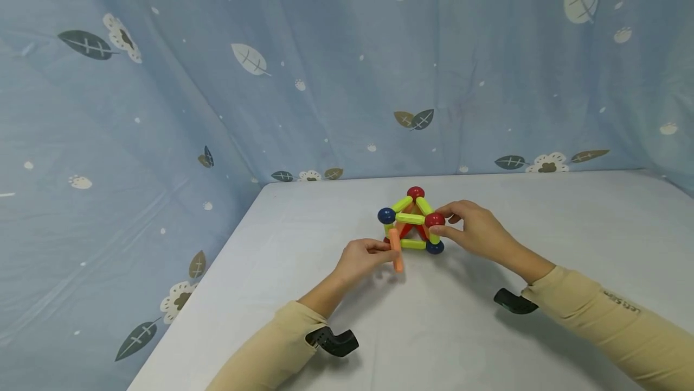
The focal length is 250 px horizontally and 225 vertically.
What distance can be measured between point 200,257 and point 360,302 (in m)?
0.387

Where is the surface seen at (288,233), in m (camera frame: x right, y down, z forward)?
(-0.145, 0.100, 0.589)

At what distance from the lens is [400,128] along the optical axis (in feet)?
1.968

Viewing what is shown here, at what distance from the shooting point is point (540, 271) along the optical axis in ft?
1.010

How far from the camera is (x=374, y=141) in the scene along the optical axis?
638 mm

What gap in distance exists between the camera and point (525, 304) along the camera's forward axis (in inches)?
13.30

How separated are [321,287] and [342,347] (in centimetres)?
8.9

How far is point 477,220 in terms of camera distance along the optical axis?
36.1 cm

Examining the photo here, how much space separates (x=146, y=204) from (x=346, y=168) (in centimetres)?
45.5

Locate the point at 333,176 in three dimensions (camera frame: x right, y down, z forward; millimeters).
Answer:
(-49, -61, 742)

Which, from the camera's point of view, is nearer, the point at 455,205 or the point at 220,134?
the point at 455,205

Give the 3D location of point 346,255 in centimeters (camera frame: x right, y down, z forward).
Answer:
(-0.5, 10.7, 40.6)

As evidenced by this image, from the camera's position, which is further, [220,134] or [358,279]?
[220,134]

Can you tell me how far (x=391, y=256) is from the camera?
42.4cm

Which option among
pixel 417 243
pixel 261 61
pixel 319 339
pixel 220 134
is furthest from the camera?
pixel 220 134

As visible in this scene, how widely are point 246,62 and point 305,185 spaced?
36.8 centimetres

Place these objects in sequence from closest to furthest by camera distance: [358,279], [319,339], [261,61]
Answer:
[319,339], [358,279], [261,61]

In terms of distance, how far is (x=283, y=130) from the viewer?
65.7 centimetres

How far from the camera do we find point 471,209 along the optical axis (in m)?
0.382

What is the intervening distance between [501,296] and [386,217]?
21.5cm

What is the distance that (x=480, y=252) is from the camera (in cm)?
34.6

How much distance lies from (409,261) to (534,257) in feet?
0.706

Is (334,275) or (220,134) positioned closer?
(334,275)
